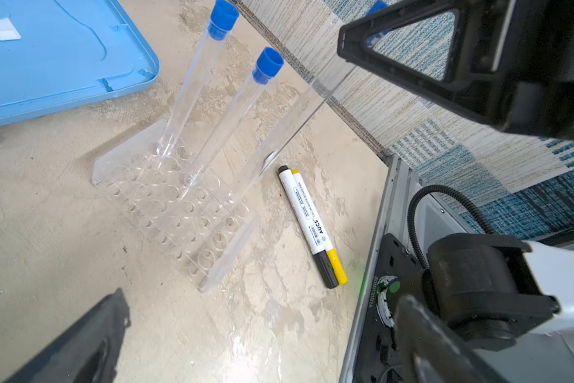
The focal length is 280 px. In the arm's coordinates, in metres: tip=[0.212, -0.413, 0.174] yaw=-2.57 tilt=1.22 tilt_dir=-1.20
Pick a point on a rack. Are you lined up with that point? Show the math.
Rack: pixel (176, 210)
Spot straight below the gripper: (150, 362)
Error right in the picture ≈ -0.004 m
Error up in the picture ≈ 0.112 m
Picture right, in the arm's axes = (cos(yaw), sin(yaw)) = (cos(-2.57), sin(-2.57)) = (-0.841, -0.541)
Picture up, in the arm's axes = (-sin(yaw), cos(yaw)) = (0.541, -0.841)
Move = error right × picture right + error up × picture up = -0.004 × (-0.841, -0.541) + 0.112 × (0.541, -0.841) = (0.064, -0.092) m
Target = tip + move = (0.212, -0.413) + (0.064, -0.092) = (0.276, -0.505) m
Length of the move = √(0.064² + (-0.092)²) = 0.112 m
Lined up (within 0.02 m)? 0.112 ≥ 0.02, so no
